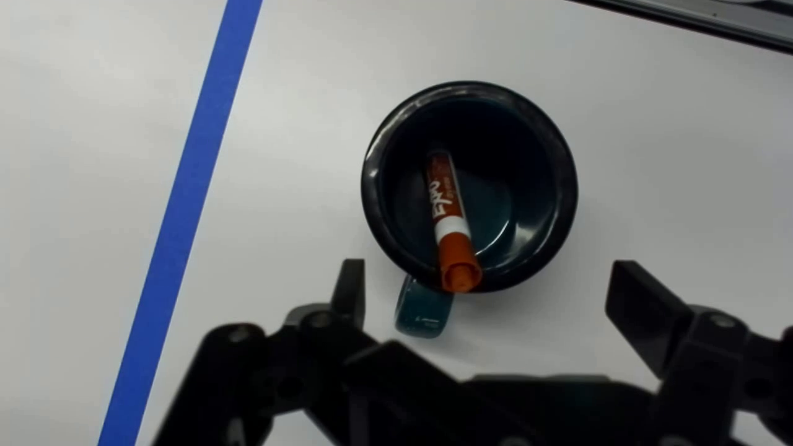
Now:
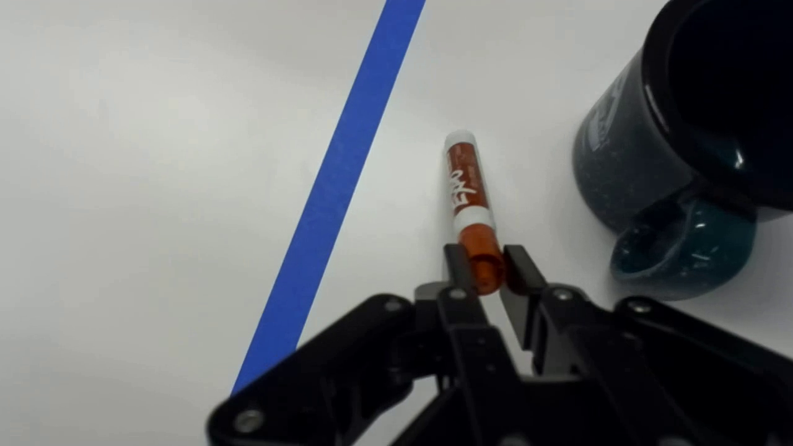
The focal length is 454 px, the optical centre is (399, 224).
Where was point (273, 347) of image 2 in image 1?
[134, 378]
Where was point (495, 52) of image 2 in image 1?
[311, 105]
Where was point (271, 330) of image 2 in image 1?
[132, 365]
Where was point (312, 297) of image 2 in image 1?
[163, 335]
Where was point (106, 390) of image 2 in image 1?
[3, 421]
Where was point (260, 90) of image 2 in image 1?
[102, 154]
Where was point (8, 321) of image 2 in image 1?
out of view
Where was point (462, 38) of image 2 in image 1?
[281, 92]
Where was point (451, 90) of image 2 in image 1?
[272, 144]
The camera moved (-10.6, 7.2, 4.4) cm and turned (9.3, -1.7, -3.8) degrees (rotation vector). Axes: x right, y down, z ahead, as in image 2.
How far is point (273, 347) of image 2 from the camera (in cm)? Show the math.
Match in image 1: (134, 378)
Lens distortion: small
Corrected for the turn = (134, 378) rotated by (-9.3, 1.7, 3.8) degrees = (122, 443)
Shift in x = 122 - 273 = -151 px
Pixels from centre = 122 - 399 = -277 px
Depth = (focal length * move right - pixels from centre * move ahead) / shift = (454 * (-10.6) - (-277) * 4.4) / (-151) = (-4812.4 - (-1218.8)) / (-151) = -3593.6 / (-151) = 23.8 cm
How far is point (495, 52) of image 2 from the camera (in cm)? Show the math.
Match in image 1: (311, 105)
Lens distortion: small
Corrected for the turn = (311, 105) rotated by (-9.3, 1.7, 3.8) degrees = (333, 177)
Shift in x = 333 - 495 = -162 px
Pixels from centre = 333 - 399 = -66 px
Depth = (focal length * move right - pixels from centre * move ahead) / shift = (454 * (-10.6) - (-66) * 4.4) / (-162) = (-4812.4 - (-290.4)) / (-162) = -4522 / (-162) = 27.9 cm
